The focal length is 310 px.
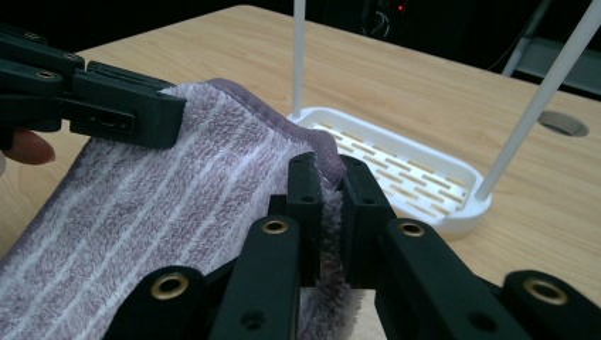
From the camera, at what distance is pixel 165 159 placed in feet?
0.432

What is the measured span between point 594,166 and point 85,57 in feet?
1.929

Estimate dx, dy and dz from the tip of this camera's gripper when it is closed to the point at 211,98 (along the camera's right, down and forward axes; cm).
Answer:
(-4.6, -3.7, 1.9)

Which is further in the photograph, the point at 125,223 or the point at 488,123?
the point at 488,123

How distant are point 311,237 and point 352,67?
14.79 inches

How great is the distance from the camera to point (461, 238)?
0.213 m

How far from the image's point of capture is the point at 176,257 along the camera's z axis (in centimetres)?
10.2

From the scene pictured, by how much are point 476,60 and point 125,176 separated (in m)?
2.057

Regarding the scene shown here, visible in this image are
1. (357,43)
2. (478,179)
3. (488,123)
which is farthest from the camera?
(357,43)

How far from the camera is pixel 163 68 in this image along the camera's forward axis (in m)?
0.389

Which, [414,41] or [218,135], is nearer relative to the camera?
[218,135]

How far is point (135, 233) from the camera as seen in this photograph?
0.120 m

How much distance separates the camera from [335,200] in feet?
0.304

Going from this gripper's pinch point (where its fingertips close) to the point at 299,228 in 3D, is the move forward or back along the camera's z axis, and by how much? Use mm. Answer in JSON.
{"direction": "back", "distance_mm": 43}

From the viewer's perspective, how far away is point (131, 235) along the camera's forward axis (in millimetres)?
119

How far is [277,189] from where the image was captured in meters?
0.100

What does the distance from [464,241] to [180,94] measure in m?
0.200

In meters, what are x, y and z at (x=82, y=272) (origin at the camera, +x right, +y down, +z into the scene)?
(-0.081, 0.038, 0.114)

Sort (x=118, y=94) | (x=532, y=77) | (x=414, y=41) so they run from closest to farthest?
(x=118, y=94) < (x=532, y=77) < (x=414, y=41)

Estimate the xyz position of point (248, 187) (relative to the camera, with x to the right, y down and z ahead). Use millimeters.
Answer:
(-17, 6, 105)

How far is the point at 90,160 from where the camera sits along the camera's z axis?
0.428 ft

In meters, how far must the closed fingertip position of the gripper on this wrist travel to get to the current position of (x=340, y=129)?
0.176

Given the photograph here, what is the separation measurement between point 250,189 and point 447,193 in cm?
17.6

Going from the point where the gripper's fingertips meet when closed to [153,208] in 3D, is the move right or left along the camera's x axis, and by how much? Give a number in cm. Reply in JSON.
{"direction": "left", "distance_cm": 6.4}

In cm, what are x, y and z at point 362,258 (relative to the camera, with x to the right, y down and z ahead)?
(1.5, 2.2, 7.7)

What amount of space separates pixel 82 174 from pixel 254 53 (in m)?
0.352
